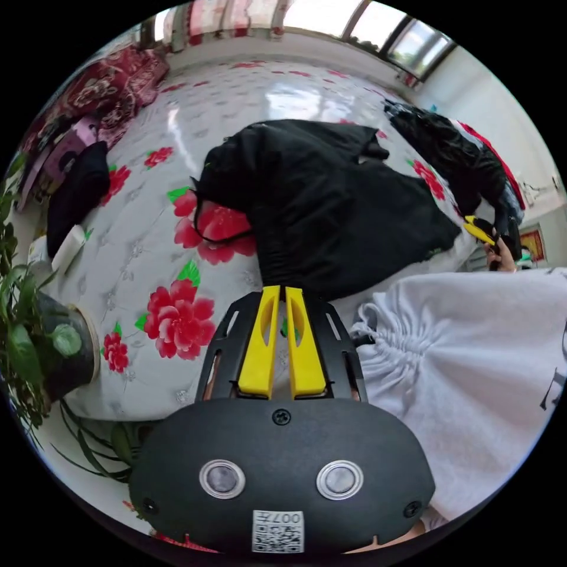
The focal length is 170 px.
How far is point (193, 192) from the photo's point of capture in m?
0.250

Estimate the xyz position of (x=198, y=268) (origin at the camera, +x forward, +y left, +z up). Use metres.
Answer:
(0.237, 0.134, 0.030)

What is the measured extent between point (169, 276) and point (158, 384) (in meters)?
0.179

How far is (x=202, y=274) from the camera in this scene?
23.7 cm

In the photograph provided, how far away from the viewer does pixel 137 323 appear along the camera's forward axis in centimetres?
20.5

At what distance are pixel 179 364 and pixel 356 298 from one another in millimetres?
301

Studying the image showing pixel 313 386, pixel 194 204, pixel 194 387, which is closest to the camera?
pixel 313 386

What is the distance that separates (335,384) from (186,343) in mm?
232

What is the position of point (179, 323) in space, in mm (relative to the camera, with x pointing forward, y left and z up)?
(220, 159, -54)

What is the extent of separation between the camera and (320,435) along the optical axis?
0.130 feet

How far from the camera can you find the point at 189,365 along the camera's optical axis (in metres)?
0.209

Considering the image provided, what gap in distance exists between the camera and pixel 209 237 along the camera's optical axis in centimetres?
24.6

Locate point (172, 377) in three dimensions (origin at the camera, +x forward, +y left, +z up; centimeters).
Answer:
(20.0, 17.4, -13.8)

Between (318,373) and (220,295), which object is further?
(220,295)

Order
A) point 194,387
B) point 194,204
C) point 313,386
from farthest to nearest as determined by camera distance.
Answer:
point 194,204 → point 194,387 → point 313,386

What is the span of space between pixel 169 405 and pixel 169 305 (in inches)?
6.60

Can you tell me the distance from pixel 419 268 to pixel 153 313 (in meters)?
0.530

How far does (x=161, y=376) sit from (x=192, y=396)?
5.9 cm

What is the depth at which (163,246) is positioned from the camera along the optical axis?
23.0 centimetres

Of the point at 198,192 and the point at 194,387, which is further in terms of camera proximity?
the point at 198,192

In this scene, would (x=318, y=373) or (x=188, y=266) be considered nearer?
(x=318, y=373)

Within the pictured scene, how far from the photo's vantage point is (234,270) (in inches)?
9.70

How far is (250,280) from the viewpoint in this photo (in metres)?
0.248
